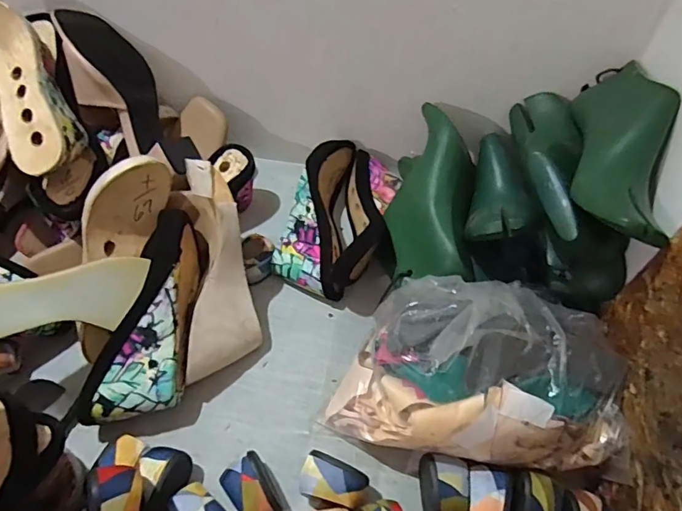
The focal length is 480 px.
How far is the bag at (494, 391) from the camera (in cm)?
47.5
